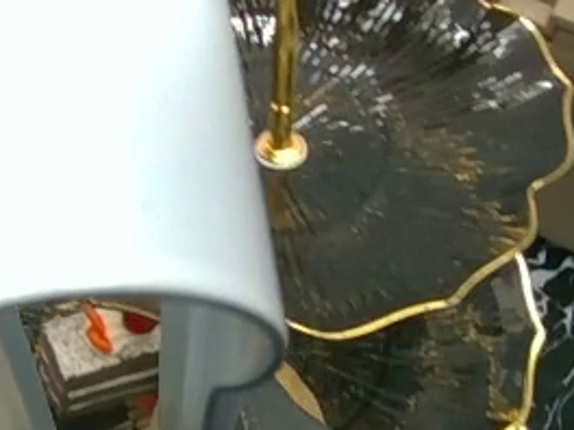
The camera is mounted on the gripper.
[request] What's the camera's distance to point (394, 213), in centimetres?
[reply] 26.3 centimetres.
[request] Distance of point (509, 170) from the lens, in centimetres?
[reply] 26.3 centimetres.
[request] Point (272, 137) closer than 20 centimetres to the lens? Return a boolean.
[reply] False
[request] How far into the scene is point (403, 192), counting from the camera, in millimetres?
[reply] 267 millimetres.
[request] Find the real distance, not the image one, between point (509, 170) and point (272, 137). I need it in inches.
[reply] 2.7 inches.
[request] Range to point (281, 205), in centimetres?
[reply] 27.5 centimetres.
